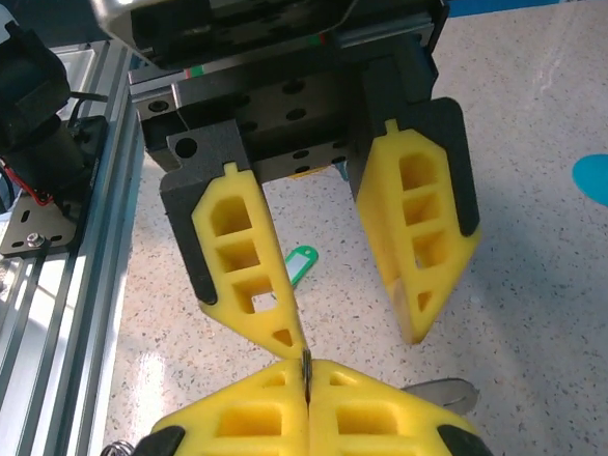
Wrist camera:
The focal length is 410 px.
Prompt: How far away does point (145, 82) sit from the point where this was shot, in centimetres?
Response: 12.1 cm

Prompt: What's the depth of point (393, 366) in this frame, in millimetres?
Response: 288 mm

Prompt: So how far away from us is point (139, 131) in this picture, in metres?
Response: 0.486 m

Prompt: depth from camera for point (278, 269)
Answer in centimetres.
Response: 11.4 cm

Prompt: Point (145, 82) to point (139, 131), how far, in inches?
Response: 15.8 in

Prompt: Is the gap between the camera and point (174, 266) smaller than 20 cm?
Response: no

